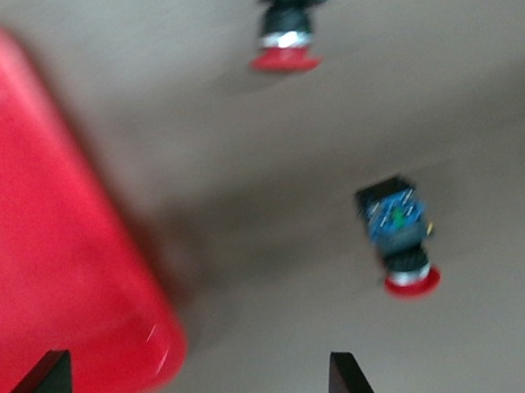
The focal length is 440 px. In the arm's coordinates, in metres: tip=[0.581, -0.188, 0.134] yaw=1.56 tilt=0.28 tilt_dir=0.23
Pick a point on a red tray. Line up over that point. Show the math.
Red tray: at (3, 259)
Spot straight below the gripper: (198, 214)
Offset right in the image ≈ -0.133 m
Offset up in the image ≈ -0.024 m
Image right, in the arm's axes = (cos(yaw), sin(yaw)) = (cos(1.56), sin(1.56)) = (0.011, 1.000)
Image up, in the arm's axes = (-sin(yaw), cos(yaw)) = (-1.000, 0.011)
Move = offset right * image right + offset up * image up = -0.133 * (0.011, 1.000) + (-0.024) * (-1.000, 0.011) = (0.023, -0.133) m
New position = tip + move = (0.581, -0.188) + (0.023, -0.133) = (0.604, -0.321) m
Distance to move = sqrt(0.023^2 + (-0.133)^2) = 0.135 m
Lined up before the move (within 0.02 m)? 0.135 >= 0.02, so no
